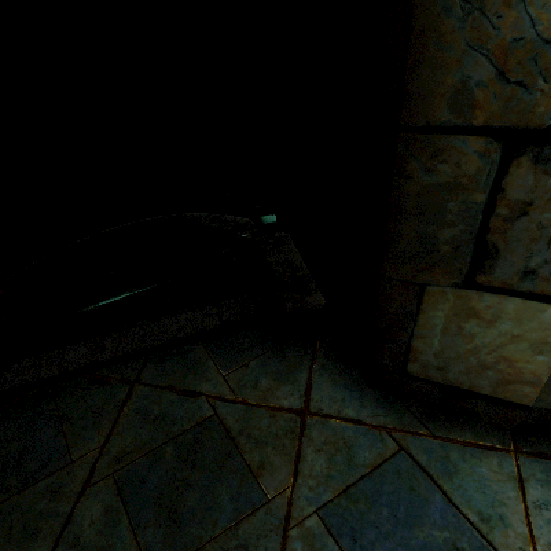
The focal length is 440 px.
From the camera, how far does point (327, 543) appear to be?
1.89 meters

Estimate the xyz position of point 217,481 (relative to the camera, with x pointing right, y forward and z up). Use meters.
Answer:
(-0.27, 2.08, -0.92)

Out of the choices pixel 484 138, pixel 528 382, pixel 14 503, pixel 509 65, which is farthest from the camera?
pixel 14 503

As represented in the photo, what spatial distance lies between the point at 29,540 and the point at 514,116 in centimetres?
243

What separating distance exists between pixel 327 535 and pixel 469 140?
1614 mm

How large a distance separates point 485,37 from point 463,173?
40 centimetres

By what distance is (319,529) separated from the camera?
1929mm

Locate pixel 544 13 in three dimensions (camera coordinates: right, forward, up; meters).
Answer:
(0.63, 1.01, 0.62)

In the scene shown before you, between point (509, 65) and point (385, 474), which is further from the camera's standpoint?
point (385, 474)

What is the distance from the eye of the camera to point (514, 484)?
6.61 ft

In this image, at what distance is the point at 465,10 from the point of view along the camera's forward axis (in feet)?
3.45

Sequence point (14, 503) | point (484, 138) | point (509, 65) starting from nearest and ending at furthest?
point (509, 65) → point (484, 138) → point (14, 503)

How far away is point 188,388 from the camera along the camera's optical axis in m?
2.41

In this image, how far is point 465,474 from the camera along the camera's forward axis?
6.72 feet

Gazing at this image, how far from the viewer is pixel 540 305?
63.6 inches

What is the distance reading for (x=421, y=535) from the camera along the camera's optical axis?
1.90 meters

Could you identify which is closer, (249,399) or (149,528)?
(149,528)

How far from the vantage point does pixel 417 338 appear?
1965 mm

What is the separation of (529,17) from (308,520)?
1931mm

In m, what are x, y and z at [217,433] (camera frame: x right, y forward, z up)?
(-0.29, 2.23, -0.76)

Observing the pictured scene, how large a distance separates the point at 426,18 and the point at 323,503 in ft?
6.12

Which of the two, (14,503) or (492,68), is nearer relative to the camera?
(492,68)

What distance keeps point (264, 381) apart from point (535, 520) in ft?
4.17
